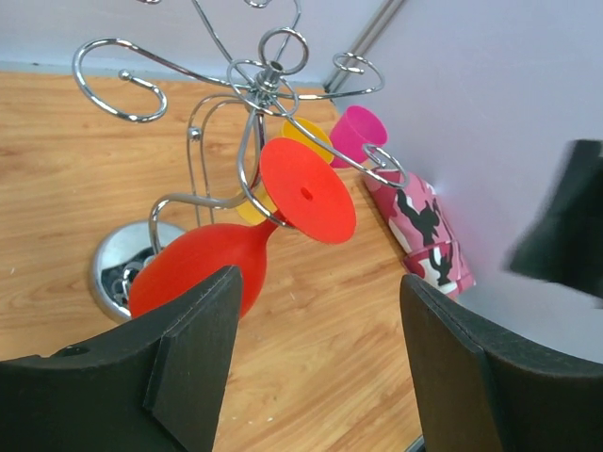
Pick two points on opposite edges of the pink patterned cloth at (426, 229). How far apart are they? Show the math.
Actual span ≈ 10.5 cm
Edge pixels: (400, 243), (446, 220)
Span in the image = √((446 − 400)² + (243 − 220)²) = 51 px
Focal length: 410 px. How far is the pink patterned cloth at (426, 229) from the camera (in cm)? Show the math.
Distance = focal length × actual span ÷ span in the image = 410 × 10.5 ÷ 51 = 84.4 cm
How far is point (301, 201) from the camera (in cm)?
23.4
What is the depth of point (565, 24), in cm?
65.8
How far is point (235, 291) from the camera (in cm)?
14.0
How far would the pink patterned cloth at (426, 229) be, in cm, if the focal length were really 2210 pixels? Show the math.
Distance = focal length × actual span ÷ span in the image = 2210 × 10.5 ÷ 51 = 455.0 cm
